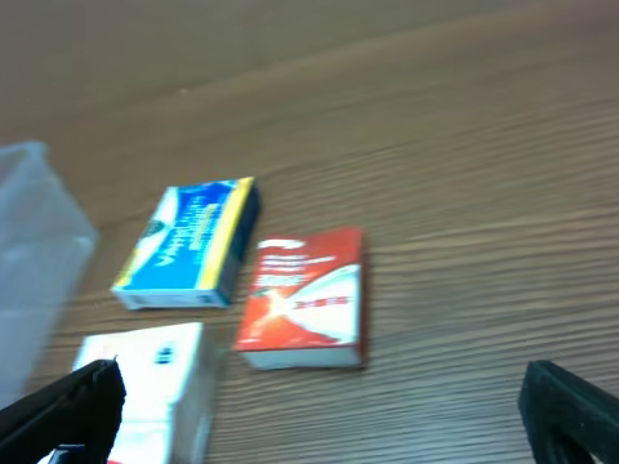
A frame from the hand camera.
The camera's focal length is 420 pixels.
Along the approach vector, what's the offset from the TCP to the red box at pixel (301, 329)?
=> approximately 0.120 m
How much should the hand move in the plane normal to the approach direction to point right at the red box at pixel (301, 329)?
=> 0.009 m left; 0.078 m down
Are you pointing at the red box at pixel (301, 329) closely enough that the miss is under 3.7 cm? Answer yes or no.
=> no
